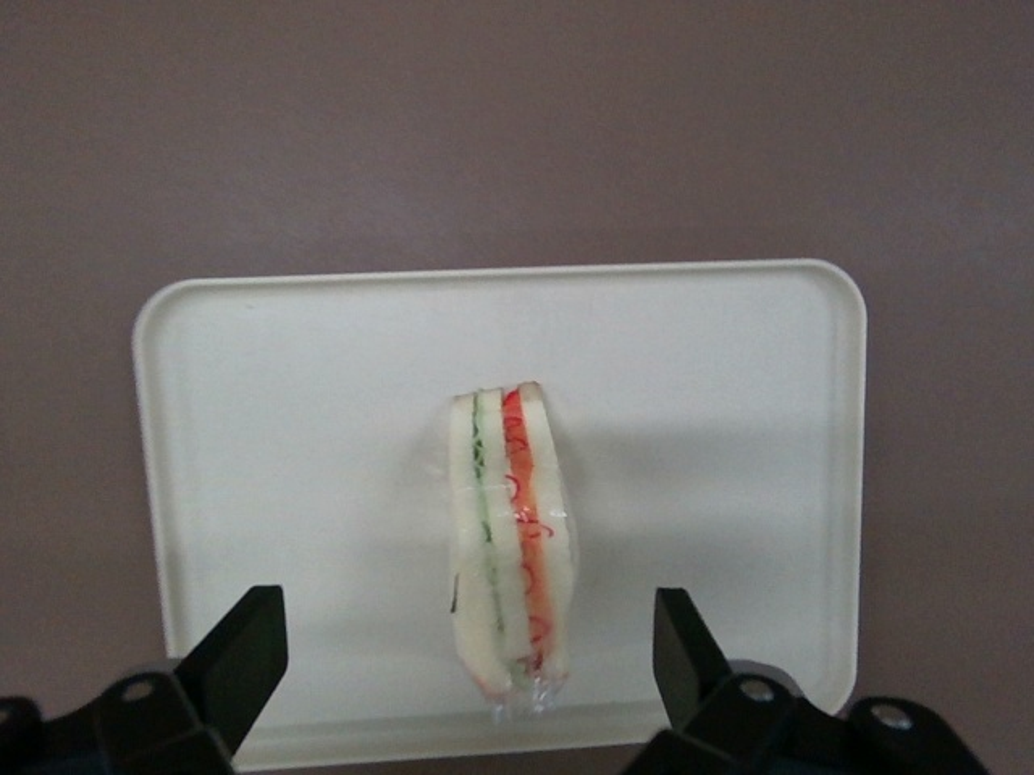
A gripper closing on the sandwich at (509, 541) needs an opening of about 0.055 m.
Of the sandwich at (509, 541) and the cream tray at (291, 420), the camera is farther from the cream tray.
A ruler laid along the sandwich at (509, 541) would read about 0.145 m.
